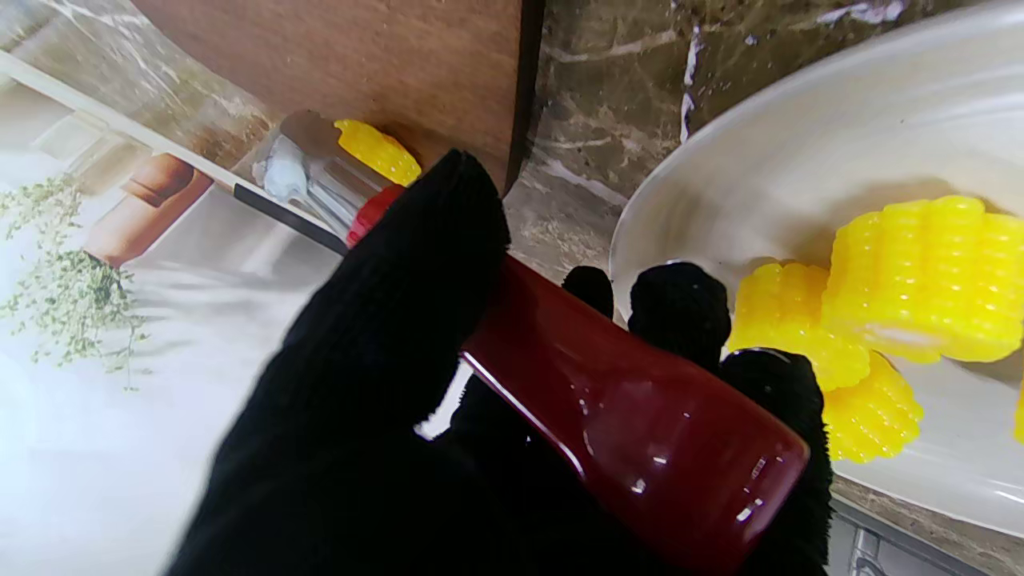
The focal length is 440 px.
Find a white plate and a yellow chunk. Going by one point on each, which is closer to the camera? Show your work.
White plate: pixel (890, 126), depth: about 11.1 cm
Yellow chunk: pixel (777, 322), depth: about 15.6 cm
Compare the depths: 11.1 < 15.6
Closer to the camera: white plate
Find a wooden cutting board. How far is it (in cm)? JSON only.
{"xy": [418, 66], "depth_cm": 17.4}
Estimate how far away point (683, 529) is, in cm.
7.5
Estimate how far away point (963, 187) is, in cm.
11.6
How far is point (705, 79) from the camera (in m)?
0.13
